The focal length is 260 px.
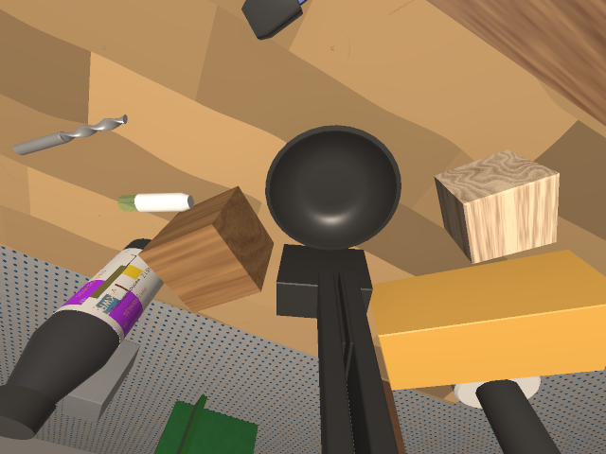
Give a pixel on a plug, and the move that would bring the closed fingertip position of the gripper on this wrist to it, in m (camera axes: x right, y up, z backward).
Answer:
(271, 15), offset (-0.028, 0.132, -0.049)

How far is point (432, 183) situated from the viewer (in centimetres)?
19.5

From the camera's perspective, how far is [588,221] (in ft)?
0.671

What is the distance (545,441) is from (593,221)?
0.202m

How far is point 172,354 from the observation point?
6.222 feet

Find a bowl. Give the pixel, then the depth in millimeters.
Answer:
(333, 187), 198 millimeters

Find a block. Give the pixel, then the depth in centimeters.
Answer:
[212,252], 16.6 centimeters

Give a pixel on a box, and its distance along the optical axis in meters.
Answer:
(305, 277), 0.196 meters

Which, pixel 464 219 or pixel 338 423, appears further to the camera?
pixel 464 219

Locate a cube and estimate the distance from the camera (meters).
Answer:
(499, 205), 0.150 meters

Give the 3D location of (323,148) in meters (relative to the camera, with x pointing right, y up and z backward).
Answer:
(0.014, 0.054, -0.182)

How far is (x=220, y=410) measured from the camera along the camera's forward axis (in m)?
2.315

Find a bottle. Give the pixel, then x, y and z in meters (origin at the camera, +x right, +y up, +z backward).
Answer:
(76,341), at (-0.136, -0.069, -0.157)

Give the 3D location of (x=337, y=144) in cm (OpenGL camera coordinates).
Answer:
(2.3, 5.6, -17.8)

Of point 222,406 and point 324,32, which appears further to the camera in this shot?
point 222,406

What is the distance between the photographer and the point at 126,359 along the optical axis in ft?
5.738

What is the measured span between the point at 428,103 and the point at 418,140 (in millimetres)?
23

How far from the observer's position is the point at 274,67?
0.533ft

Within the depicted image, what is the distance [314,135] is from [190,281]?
0.421 feet

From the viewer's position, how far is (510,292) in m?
0.201

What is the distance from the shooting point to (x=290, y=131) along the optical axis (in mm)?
182

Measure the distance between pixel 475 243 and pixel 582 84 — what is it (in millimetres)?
115

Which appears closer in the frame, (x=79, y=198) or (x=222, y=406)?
(x=79, y=198)
